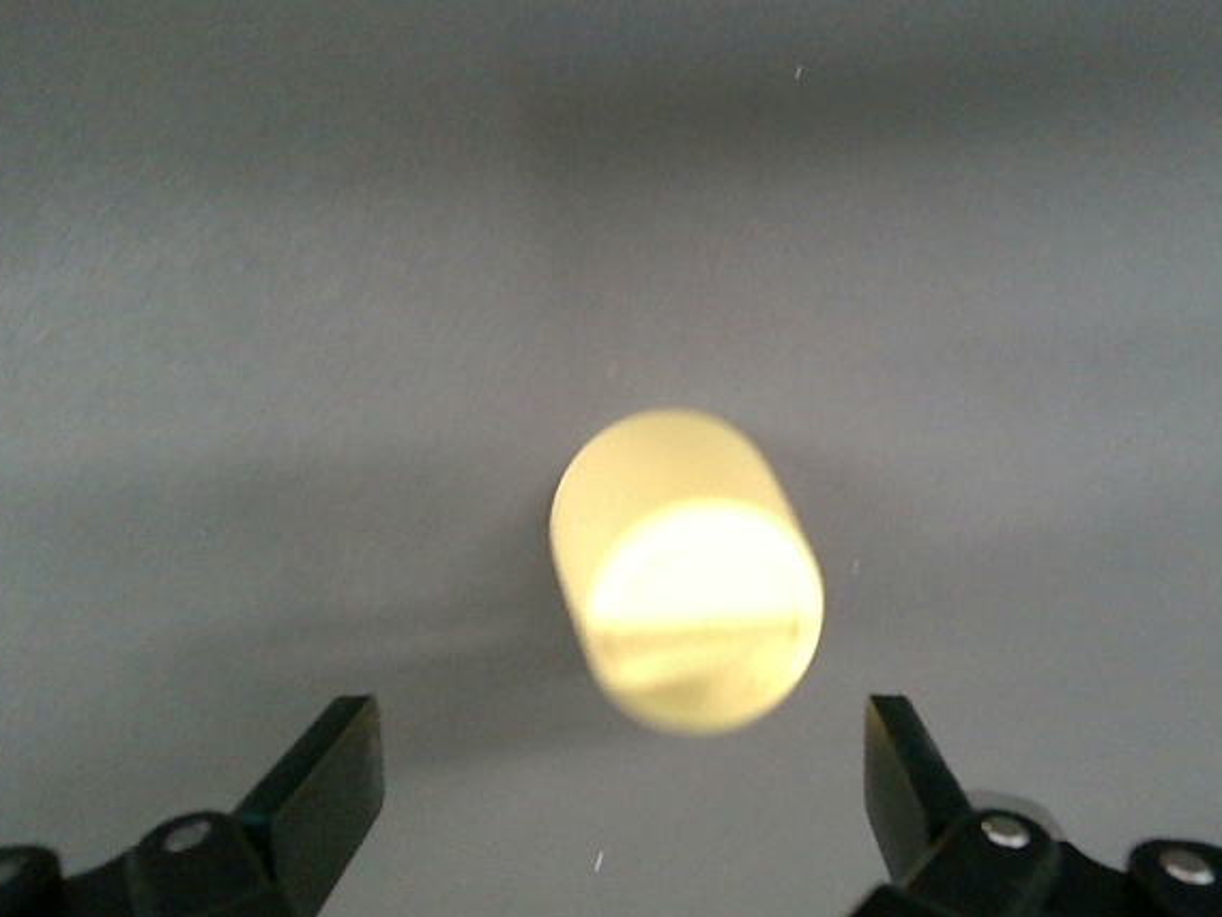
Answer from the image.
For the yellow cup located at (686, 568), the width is 6.0cm.
